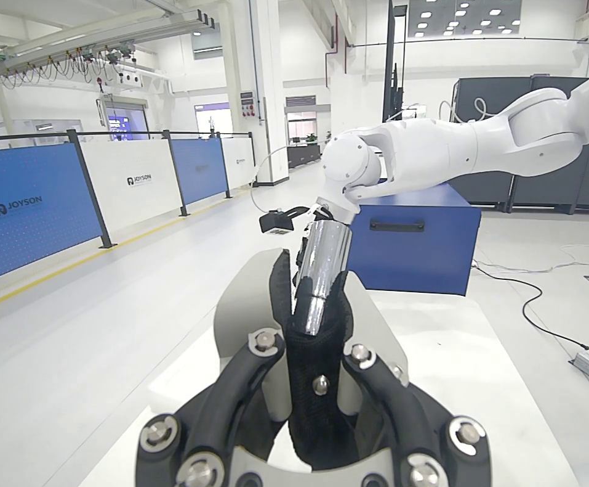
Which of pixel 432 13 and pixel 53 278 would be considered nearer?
pixel 53 278

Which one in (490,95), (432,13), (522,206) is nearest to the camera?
(490,95)

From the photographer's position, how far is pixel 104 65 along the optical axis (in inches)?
254.08

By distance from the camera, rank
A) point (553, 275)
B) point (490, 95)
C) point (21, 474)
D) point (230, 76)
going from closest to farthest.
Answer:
1. point (21, 474)
2. point (553, 275)
3. point (490, 95)
4. point (230, 76)

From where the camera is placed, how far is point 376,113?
785.2 cm

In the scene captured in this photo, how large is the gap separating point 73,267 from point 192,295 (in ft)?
5.133

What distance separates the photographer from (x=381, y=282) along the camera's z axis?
819 millimetres

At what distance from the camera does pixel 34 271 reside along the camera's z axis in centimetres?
279.3

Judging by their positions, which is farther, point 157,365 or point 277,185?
point 277,185

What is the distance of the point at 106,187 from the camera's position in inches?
133.74

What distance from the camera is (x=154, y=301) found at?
6.799 ft

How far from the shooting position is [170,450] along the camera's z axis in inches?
2.53

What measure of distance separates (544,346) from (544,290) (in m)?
0.713

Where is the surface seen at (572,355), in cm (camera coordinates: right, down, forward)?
(136.1, 53.3, 124.0)

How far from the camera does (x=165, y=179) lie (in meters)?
4.300

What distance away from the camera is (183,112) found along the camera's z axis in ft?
23.705

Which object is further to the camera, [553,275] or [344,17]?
[344,17]

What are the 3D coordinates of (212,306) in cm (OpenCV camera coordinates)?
(-54.9, 42.0, 196.5)

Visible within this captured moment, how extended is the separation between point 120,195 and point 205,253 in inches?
57.33

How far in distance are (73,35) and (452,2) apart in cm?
763.5

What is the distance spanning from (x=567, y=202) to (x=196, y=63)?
739.6 centimetres

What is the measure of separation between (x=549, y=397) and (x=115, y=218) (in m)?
4.078

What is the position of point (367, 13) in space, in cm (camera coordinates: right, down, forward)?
(177.4, -557.1, 745.8)
